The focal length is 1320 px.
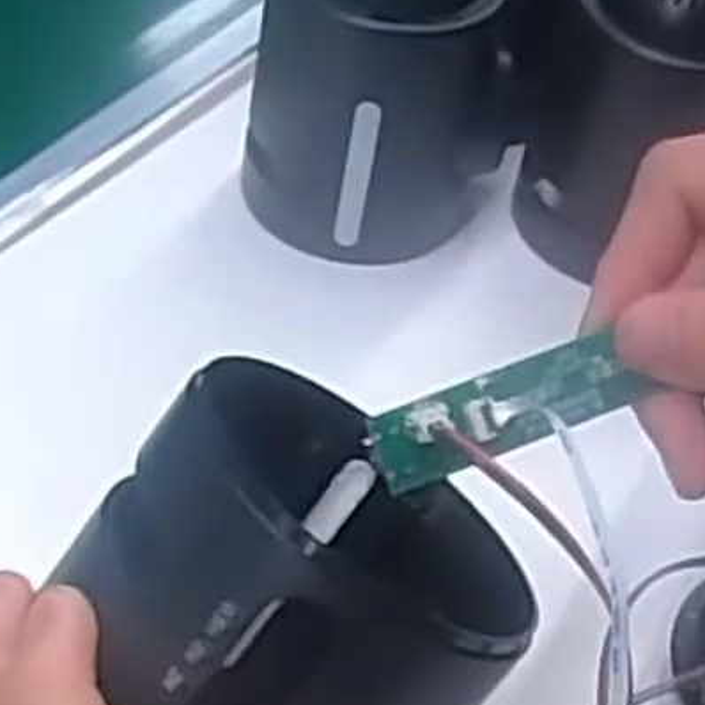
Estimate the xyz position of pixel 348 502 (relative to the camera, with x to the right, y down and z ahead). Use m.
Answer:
(-0.001, 0.032, 0.287)

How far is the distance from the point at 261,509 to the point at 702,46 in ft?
0.812

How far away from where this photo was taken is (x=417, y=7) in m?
0.385

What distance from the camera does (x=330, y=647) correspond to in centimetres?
21.3

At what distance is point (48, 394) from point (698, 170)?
20.7 cm

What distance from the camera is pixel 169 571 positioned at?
8.73 inches

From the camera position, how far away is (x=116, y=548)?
23.0 cm

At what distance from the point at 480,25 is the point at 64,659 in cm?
25.0

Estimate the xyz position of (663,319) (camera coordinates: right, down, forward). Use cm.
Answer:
(6.5, -0.7, 27.3)

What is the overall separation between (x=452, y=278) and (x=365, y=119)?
0.078 metres

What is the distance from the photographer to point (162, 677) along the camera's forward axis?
0.719 feet

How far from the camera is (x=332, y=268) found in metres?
0.446

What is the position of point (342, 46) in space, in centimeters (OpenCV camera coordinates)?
(-0.3, -9.1, 38.9)

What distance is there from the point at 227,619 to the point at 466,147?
252 mm

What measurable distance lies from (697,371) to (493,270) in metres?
0.190

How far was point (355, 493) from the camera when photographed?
287 mm

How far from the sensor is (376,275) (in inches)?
17.64

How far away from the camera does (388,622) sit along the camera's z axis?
0.212m
